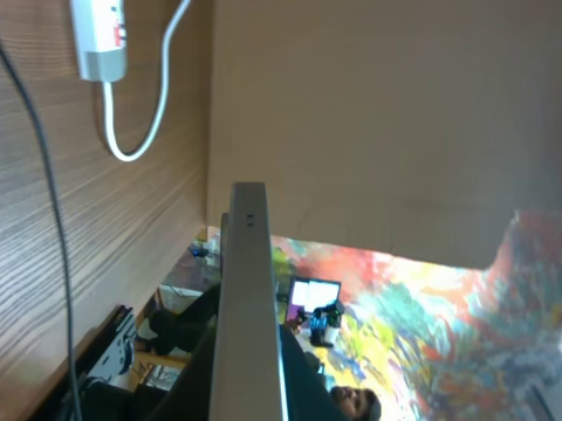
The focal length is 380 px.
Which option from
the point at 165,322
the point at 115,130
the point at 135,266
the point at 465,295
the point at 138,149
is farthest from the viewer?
the point at 465,295

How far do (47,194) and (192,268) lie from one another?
2.279 m

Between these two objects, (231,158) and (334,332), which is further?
(334,332)

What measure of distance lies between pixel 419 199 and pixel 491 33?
1.046ft

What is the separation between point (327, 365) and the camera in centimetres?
310.2

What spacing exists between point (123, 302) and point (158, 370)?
169.3 cm

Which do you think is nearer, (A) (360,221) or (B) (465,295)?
(A) (360,221)

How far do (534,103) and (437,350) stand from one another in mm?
2531

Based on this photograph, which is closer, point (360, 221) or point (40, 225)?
point (40, 225)

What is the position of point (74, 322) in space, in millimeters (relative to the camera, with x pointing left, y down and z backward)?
(254, 137, -443)

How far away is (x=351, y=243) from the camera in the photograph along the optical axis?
0.880 m

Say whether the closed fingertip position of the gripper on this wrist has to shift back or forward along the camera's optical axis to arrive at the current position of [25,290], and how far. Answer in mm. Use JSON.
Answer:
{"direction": "forward", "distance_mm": 254}

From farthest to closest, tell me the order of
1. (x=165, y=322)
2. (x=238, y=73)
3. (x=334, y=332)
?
(x=334, y=332) → (x=165, y=322) → (x=238, y=73)

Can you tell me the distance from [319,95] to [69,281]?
55.5 cm

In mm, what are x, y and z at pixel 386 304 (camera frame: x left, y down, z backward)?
(-736, 662, -2731)

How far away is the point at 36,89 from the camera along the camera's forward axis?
32.0 centimetres

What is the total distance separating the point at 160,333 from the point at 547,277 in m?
2.344

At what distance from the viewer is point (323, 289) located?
103.10 inches

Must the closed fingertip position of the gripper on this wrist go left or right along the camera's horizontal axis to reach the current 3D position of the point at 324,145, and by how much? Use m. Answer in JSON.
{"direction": "right", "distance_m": 0.098}

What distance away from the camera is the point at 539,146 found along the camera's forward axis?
73.4 cm

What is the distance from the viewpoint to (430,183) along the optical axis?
0.795m

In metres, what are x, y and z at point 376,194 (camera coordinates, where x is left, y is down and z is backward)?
(-0.199, -0.033, -0.823)

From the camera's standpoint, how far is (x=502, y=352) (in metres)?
2.720

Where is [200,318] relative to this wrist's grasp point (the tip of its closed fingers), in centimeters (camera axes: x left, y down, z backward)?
(45.5, 58.9, -205.5)

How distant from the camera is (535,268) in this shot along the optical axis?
2.411 metres

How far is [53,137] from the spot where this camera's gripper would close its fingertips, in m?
0.351

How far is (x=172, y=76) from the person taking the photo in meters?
0.596
